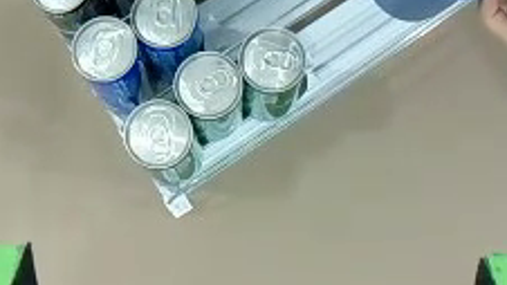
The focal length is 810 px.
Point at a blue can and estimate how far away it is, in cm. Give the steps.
Pixel: (164, 12)
Edges: (143, 43), (198, 24)
Span in pixels = √((198 − 143)² + (43 − 24)²) = 58 px
Physical span ≈ 4.5 cm
Distance = focal length × physical span / span in pixels = 810 × 4.5 / 58 = 62.8 cm
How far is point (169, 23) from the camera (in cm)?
61.9
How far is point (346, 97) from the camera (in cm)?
74.5
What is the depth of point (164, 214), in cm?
72.1
